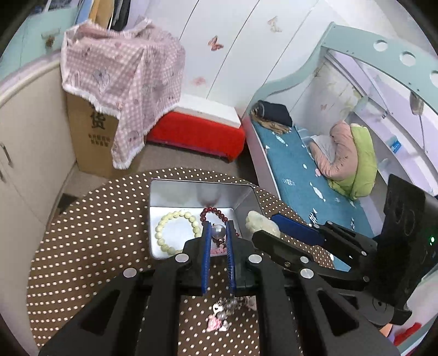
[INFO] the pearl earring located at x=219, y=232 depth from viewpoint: 122 millimeters
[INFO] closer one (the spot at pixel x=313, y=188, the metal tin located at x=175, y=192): The metal tin located at x=175, y=192
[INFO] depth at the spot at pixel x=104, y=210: 200 millimeters
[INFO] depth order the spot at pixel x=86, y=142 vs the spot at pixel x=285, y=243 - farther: The spot at pixel x=86, y=142
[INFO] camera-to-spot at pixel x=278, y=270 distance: 68 millimeters
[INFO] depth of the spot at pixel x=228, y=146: 1371 millimeters
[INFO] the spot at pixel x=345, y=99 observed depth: 1310 millimeters
